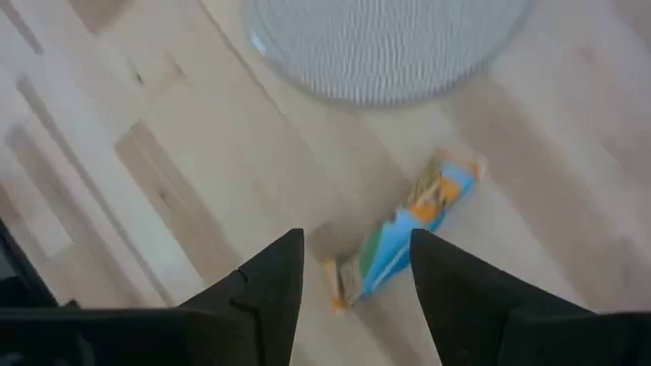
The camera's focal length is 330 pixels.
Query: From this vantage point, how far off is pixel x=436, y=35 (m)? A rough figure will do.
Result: 0.20 metres
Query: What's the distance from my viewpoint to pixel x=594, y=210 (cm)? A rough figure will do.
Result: 20 centimetres
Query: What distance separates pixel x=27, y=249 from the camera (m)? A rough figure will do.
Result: 0.30 metres
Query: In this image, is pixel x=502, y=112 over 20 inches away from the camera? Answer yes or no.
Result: No
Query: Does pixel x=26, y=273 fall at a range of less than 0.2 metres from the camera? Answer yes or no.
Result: No
